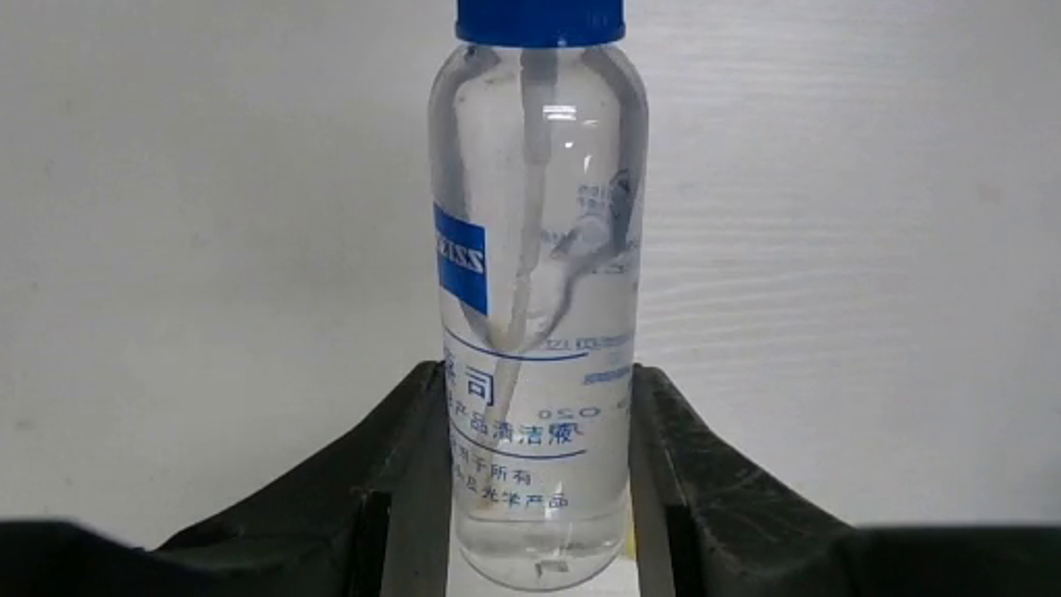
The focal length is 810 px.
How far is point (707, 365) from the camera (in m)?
0.267
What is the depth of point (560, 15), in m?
0.106
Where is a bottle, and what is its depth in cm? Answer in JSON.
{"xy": [537, 106], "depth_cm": 10.9}
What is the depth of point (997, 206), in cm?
27.8
